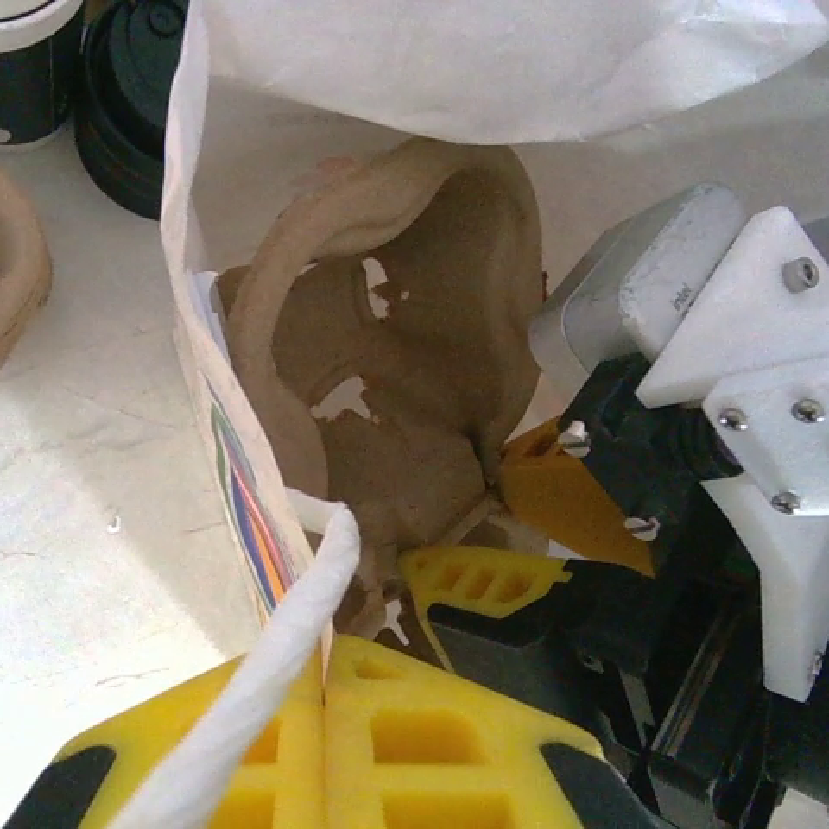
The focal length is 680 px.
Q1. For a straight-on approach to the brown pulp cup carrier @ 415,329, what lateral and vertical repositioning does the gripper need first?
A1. Right: 0.029 m; up: 0.005 m

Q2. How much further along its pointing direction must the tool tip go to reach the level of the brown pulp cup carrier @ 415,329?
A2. Approx. 0.132 m

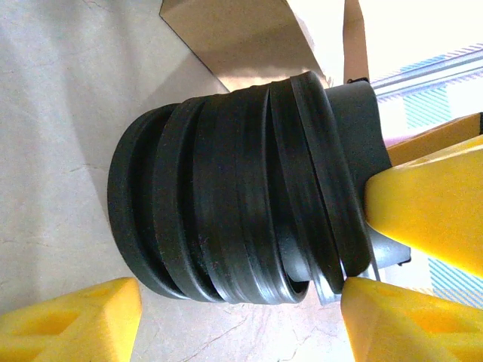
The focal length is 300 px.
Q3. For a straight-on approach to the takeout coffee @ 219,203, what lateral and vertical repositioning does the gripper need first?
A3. Left: 0.006 m; up: 0.028 m

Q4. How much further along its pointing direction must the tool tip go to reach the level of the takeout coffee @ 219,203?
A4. Approx. 0.009 m

